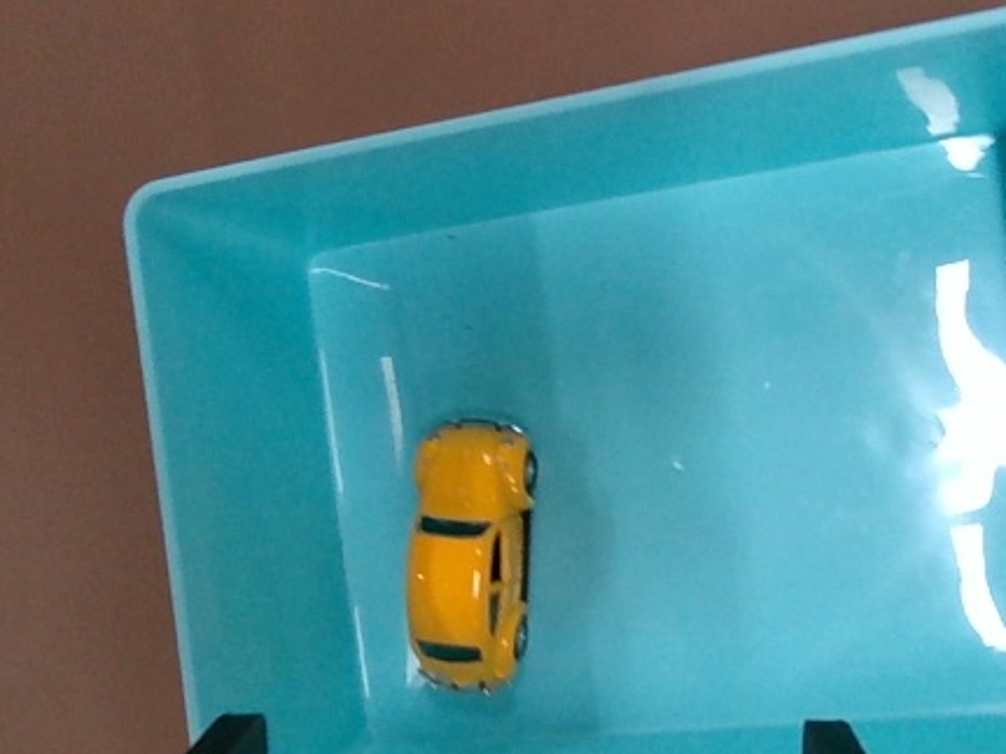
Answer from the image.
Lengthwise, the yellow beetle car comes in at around 11 cm.
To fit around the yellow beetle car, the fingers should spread 5 cm.
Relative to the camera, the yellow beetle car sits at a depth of 34 cm.
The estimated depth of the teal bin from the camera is 32 cm.
